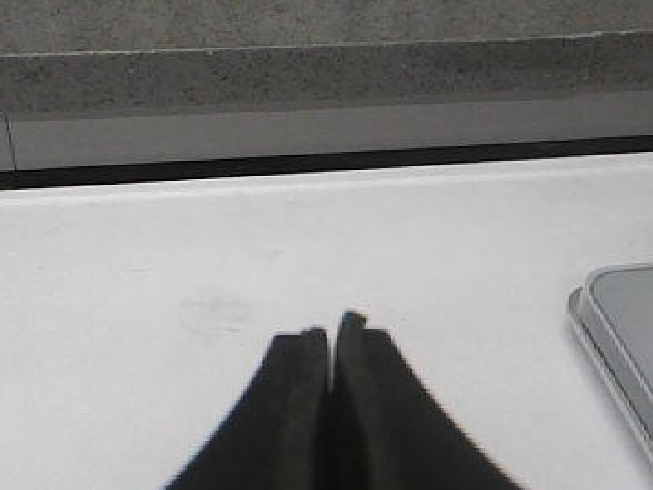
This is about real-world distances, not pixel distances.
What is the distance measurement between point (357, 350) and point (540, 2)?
1.764ft

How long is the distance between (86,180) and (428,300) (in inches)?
9.71

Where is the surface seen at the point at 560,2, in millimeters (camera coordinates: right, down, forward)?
(160, -165, 603)

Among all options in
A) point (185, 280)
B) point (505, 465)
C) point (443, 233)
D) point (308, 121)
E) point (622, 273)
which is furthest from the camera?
point (308, 121)

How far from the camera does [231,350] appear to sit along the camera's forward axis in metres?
0.475

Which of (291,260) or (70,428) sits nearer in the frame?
(70,428)

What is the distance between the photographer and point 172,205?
0.574 m

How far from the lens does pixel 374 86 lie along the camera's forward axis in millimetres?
567

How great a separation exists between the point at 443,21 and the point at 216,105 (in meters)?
0.157

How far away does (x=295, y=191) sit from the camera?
58.9cm

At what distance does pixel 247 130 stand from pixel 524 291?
0.683 feet

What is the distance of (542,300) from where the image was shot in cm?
51.1

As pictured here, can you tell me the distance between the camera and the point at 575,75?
58.5 cm

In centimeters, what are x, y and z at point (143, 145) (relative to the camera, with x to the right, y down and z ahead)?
(-12.0, -6.6, 58.7)

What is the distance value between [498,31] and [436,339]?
20.9 cm

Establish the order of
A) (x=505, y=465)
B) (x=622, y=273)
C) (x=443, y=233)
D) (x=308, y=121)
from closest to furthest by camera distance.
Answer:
1. (x=505, y=465)
2. (x=622, y=273)
3. (x=443, y=233)
4. (x=308, y=121)

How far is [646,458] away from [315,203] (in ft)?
0.826

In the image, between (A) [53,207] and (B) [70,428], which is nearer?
(B) [70,428]

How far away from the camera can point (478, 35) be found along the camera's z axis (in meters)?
0.559

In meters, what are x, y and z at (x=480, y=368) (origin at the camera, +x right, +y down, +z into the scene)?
(0.079, 0.063, 0.468)

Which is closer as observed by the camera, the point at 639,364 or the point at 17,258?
the point at 639,364

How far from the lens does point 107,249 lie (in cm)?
53.7

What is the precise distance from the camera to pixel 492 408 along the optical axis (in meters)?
0.447
